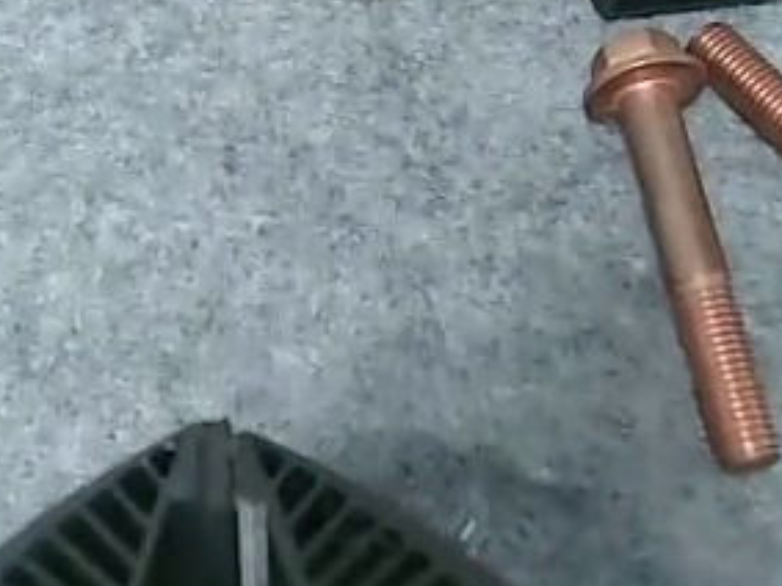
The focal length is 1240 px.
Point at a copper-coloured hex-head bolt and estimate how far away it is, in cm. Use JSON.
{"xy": [647, 78], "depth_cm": 21.1}
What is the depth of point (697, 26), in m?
0.23
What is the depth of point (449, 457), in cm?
19.1
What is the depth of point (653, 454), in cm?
19.2
